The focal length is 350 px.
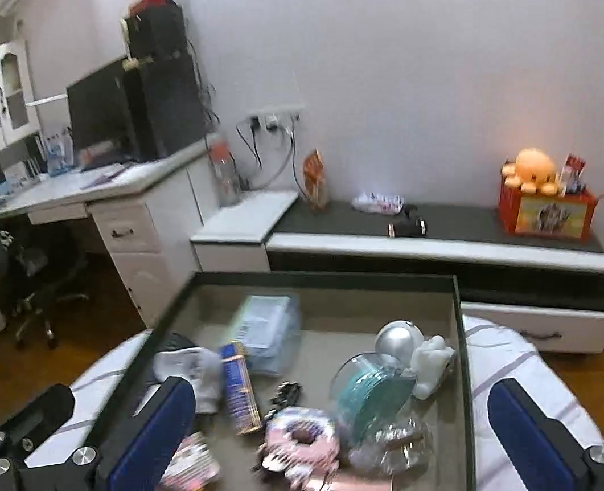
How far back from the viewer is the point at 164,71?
1093 mm

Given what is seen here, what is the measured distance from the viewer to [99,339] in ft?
4.91

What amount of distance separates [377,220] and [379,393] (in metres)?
1.03

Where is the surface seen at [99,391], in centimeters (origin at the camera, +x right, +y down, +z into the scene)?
(-22.7, 15.0, 31.5)

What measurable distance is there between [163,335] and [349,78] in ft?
3.69

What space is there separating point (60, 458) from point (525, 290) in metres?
1.18

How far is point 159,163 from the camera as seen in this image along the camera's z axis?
1126 millimetres

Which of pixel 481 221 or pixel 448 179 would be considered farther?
pixel 448 179

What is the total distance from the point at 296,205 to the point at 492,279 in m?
0.79

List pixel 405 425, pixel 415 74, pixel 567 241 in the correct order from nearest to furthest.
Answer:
pixel 405 425 < pixel 567 241 < pixel 415 74

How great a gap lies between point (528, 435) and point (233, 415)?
23.5 centimetres

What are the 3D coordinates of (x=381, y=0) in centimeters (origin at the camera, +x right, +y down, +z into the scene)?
(24.1, -85.4, 97.2)

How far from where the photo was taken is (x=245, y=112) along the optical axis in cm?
134.5

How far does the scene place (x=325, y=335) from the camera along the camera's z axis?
13.48 inches

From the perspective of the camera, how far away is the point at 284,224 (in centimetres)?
128.6

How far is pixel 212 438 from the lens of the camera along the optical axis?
255 mm

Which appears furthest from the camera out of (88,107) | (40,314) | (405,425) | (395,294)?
(40,314)

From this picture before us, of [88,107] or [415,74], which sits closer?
[415,74]

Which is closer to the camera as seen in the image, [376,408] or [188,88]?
[376,408]

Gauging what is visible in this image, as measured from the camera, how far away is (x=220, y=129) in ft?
4.65

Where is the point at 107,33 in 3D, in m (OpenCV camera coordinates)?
(-0.995, -1.077, 1.324)

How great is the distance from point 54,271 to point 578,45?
8.373 ft

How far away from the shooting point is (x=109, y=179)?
3.697 ft
